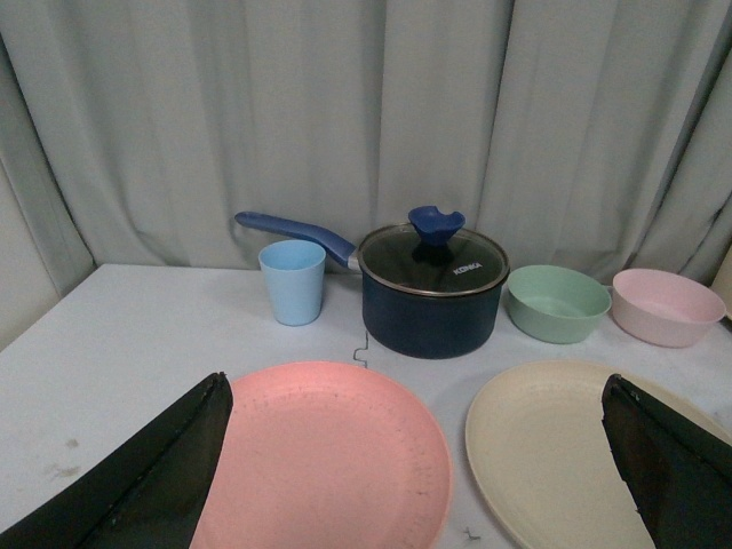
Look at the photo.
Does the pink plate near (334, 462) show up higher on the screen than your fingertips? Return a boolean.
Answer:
False.
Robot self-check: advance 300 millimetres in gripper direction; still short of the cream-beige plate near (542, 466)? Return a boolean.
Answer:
false
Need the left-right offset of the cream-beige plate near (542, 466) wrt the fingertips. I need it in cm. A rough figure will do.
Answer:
For the cream-beige plate near (542, 466): 14 centimetres to the right.
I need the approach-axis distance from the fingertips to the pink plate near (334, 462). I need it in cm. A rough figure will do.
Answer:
Still 18 centimetres.
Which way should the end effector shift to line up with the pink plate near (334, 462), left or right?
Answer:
Easy: left.
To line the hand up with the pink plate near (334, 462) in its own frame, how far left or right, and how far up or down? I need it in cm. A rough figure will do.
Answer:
The alignment correction needed for the pink plate near (334, 462) in the end effector's frame is 4 centimetres to the left and 25 centimetres down.
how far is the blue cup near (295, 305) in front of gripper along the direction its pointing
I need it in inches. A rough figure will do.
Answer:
It's 15 inches.
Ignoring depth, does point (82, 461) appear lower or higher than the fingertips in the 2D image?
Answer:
In the 2D image, point (82, 461) appears lower than the fingertips.
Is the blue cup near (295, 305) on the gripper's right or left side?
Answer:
Confirmed: left.
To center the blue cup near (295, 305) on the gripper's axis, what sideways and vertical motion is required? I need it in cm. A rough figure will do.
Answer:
To center the blue cup near (295, 305) on the tool axis, the gripper moves 9 centimetres to the left and 22 centimetres down.
